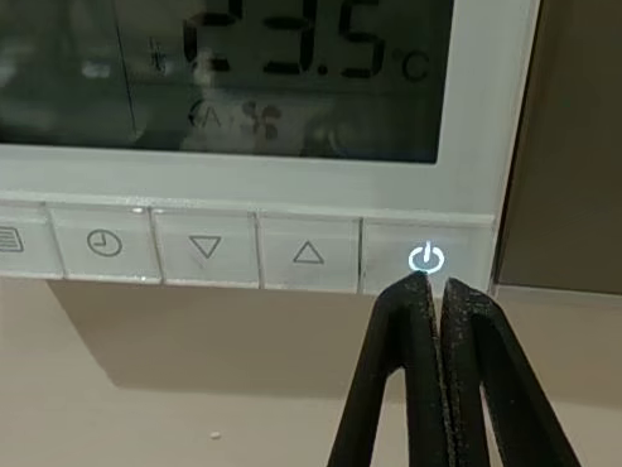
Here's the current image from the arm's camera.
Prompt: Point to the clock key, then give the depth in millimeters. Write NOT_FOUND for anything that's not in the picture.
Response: (105, 242), 134 millimetres

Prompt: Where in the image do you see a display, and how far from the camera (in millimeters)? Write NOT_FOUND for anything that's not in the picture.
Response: (269, 30), 112 millimetres

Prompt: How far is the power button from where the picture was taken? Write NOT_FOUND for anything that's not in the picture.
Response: 129 millimetres

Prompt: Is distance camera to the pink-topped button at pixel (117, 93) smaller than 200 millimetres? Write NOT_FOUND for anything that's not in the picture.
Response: NOT_FOUND

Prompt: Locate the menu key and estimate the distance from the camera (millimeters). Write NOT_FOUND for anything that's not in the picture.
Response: (4, 240), 135 millimetres

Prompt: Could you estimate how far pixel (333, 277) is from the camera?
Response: 133 millimetres

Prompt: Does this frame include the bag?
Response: No

